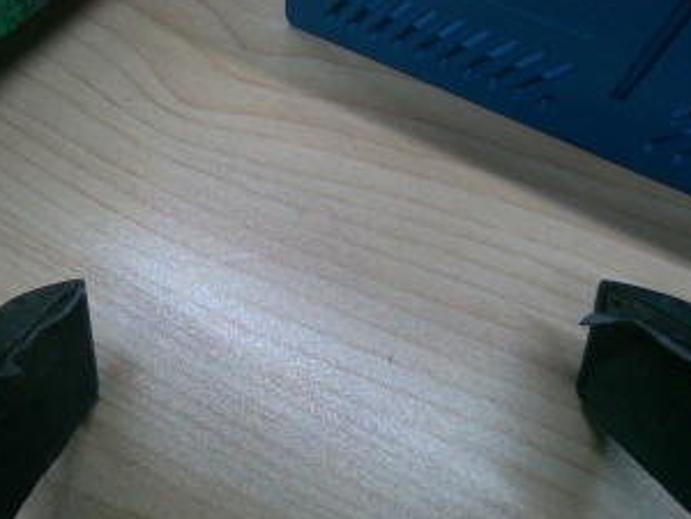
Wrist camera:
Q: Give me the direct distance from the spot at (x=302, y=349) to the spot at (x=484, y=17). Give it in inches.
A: 3.3
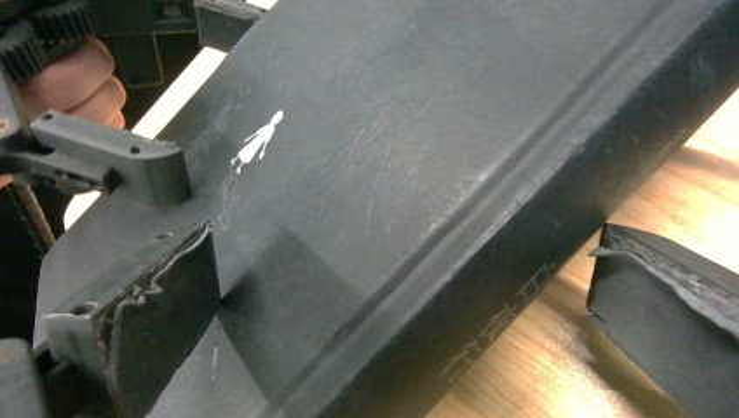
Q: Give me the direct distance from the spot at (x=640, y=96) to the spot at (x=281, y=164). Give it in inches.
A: 3.4
